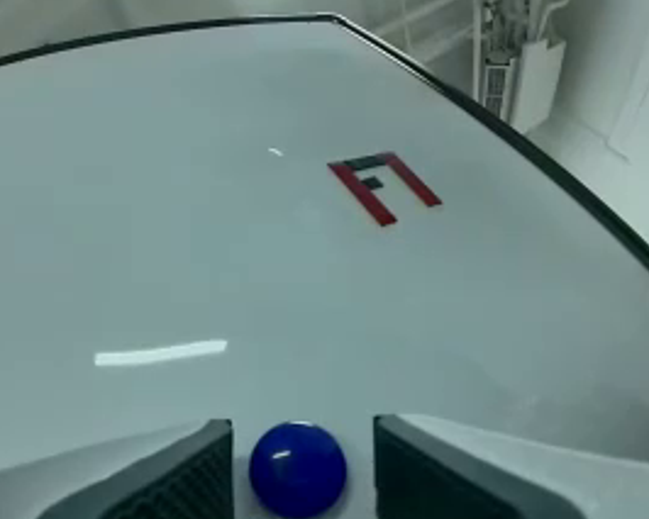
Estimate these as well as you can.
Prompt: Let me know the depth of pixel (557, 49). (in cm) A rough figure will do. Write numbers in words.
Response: Two hundred fifty-six centimetres.

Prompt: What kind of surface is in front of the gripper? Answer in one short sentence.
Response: It is a smooth, glossy white surface with a dark edge.

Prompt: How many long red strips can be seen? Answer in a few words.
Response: Two red strips.

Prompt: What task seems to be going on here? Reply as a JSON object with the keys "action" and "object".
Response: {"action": "picking up or placing", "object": "round blue object"}

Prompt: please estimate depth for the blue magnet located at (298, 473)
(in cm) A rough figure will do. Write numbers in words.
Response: Ten centimetres.

